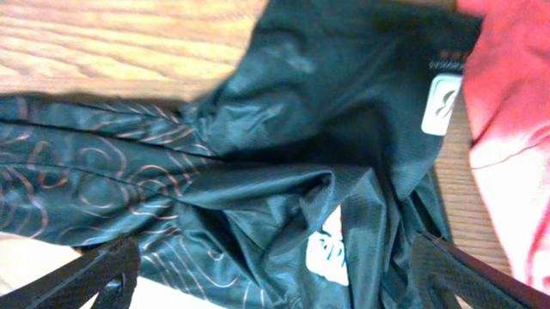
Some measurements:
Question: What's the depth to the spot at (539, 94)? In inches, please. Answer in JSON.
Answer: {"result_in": 6.9}

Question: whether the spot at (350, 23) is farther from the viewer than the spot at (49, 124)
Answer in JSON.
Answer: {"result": false}

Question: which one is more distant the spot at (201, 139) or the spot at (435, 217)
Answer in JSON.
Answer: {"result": "spot at (201, 139)"}

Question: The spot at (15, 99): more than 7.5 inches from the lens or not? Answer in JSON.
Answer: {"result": true}

